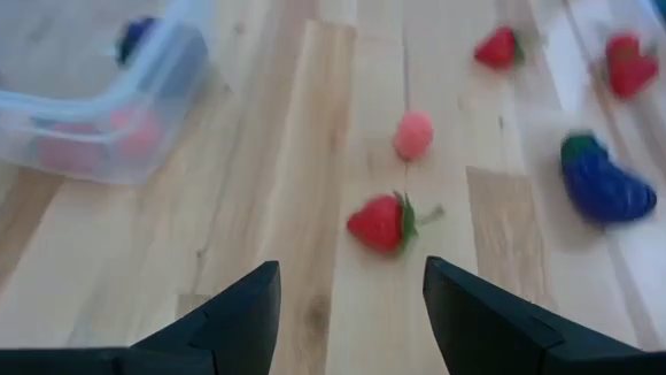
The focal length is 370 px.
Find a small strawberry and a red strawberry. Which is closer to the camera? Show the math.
Small strawberry: at (382, 224), depth ≈ 20.9 cm
Red strawberry: at (500, 53), depth ≈ 31.2 cm
Comparison: 20.9 < 31.2
Closer: small strawberry
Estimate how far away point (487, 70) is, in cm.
32.2
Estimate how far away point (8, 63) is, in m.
0.278
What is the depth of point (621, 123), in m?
0.302
